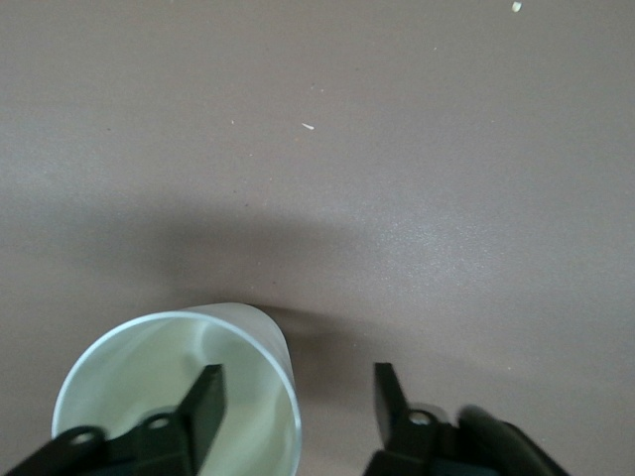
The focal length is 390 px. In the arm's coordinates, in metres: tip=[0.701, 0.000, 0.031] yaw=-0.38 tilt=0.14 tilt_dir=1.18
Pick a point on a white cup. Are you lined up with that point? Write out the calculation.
White cup: pixel (144, 364)
Spot straight below the gripper: (294, 379)
Offset right in the image ≈ -0.065 m
Offset up in the image ≈ 0.007 m
Image right, in the arm's axes = (cos(yaw), sin(yaw)) = (cos(-0.38), sin(-0.38)) = (0.929, -0.371)
Image up, in the arm's axes = (-sin(yaw), cos(yaw)) = (0.371, 0.929)
Move = offset right × image right + offset up × image up = -0.065 × (0.929, -0.371) + 0.007 × (0.371, 0.929) = (-0.058, 0.031) m
Goal = tip + move = (0.701, 0.000) + (-0.058, 0.031) = (0.643, 0.031) m
Length of the move = √((-0.058)² + 0.031²) = 0.066 m
Lined up (within 0.02 m)? 0.066 ≥ 0.02, so no
